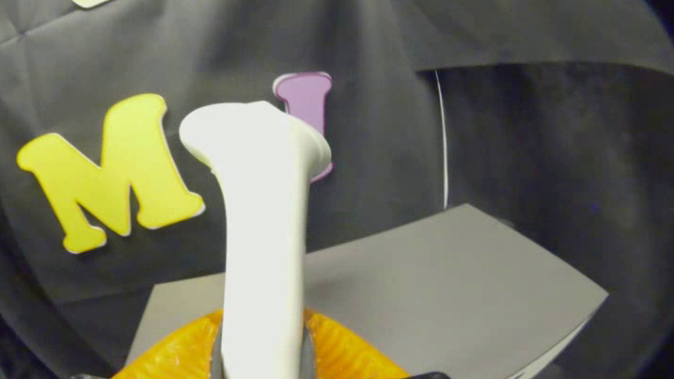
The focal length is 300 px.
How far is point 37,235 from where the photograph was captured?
0.443 meters

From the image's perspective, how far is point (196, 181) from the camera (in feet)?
1.932

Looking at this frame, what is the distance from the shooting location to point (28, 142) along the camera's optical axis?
38.6 centimetres

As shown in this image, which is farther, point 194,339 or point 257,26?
point 257,26

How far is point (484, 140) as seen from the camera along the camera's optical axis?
611 mm

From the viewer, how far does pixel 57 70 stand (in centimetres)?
37.8

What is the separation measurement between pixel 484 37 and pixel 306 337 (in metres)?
0.610

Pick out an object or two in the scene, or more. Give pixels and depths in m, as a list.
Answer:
- white garment steamer (260,261): 0.119 m
- grey table (455,288): 0.312 m

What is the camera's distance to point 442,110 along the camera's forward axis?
0.670 m

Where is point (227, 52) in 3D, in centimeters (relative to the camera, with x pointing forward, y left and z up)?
(51.9, 20.4, 31.9)

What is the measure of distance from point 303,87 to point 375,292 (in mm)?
481

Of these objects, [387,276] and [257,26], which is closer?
[387,276]

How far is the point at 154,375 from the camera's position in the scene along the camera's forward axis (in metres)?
0.066

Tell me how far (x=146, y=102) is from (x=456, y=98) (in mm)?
663

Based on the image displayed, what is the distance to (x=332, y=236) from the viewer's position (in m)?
0.749

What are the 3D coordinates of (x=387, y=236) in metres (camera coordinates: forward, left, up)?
(0.454, -0.079, -0.081)

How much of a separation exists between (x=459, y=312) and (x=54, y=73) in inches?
33.09

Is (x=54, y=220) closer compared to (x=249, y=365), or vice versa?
(x=249, y=365)
